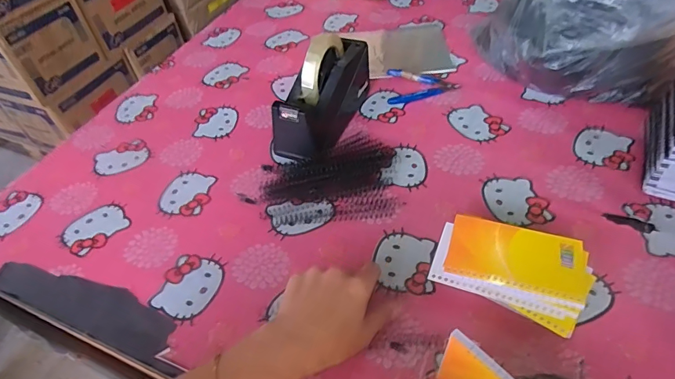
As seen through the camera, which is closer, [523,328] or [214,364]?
[214,364]

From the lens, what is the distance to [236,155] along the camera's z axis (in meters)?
0.67

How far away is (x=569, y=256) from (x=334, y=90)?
36.7 centimetres

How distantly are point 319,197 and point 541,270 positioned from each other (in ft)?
0.91

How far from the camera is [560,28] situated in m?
0.59

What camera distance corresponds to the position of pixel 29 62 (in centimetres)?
168.3

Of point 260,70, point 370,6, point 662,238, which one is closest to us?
point 662,238

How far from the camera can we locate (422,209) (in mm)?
558

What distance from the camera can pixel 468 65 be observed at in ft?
2.55

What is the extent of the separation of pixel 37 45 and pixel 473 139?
5.887 ft

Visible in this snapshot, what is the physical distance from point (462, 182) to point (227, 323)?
343 millimetres

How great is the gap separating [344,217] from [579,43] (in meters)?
0.39

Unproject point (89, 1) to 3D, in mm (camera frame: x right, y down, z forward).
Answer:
(-1053, -797, 1850)

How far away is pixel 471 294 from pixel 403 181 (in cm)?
18.3

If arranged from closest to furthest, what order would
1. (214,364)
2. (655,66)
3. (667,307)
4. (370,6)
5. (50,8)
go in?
(214,364), (667,307), (655,66), (370,6), (50,8)

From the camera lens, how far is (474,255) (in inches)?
18.13

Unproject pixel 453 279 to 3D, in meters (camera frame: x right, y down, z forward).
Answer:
(0.119, 0.092, 0.447)

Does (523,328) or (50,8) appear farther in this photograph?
(50,8)

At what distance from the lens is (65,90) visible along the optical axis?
5.954 feet

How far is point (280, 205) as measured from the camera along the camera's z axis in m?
0.58

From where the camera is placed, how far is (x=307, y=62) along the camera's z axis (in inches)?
23.83

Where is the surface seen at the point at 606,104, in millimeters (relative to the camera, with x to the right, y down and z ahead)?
(407, -129, 662)

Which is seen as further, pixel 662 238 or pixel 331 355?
pixel 662 238
